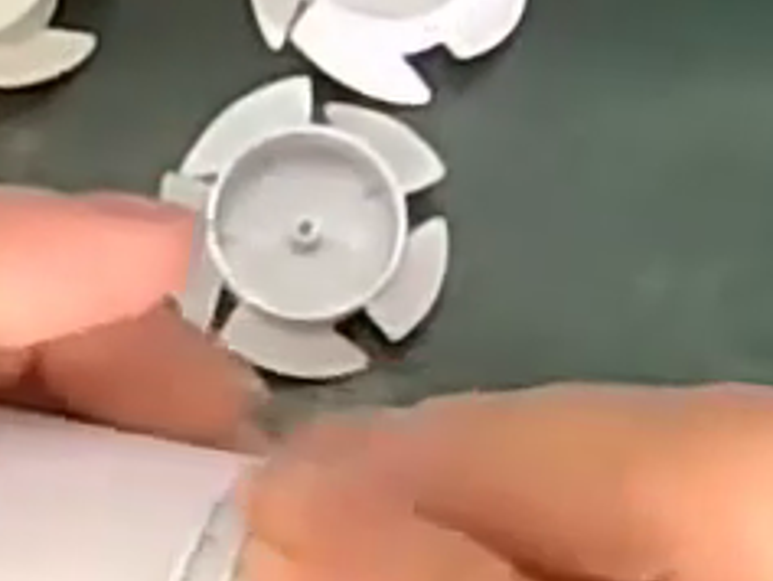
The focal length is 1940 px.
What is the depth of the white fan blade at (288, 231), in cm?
28.2
